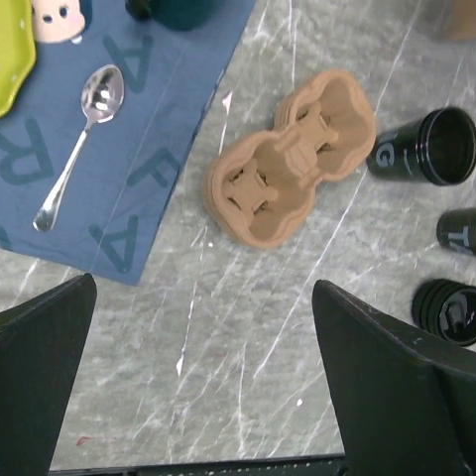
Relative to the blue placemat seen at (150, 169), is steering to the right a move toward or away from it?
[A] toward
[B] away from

B

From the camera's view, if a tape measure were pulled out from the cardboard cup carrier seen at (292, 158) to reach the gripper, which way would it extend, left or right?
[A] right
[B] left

B

